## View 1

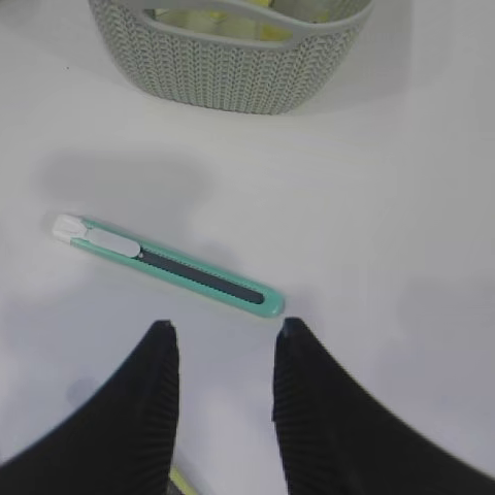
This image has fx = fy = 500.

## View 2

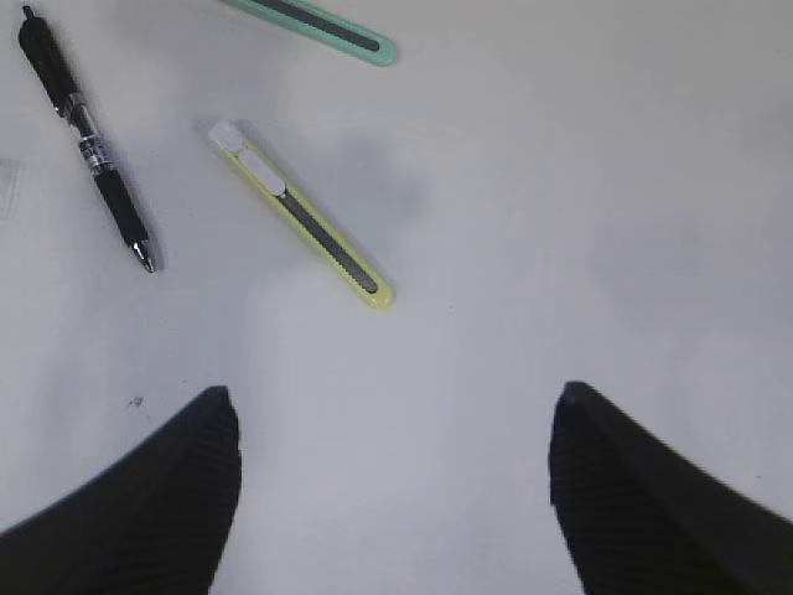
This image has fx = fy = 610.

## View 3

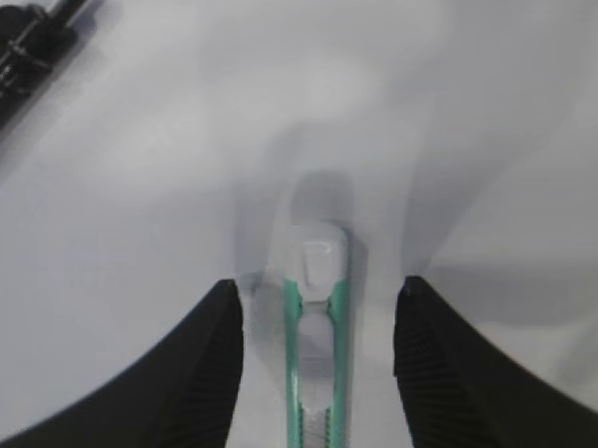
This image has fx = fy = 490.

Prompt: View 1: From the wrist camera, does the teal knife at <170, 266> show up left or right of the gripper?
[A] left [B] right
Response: [A]

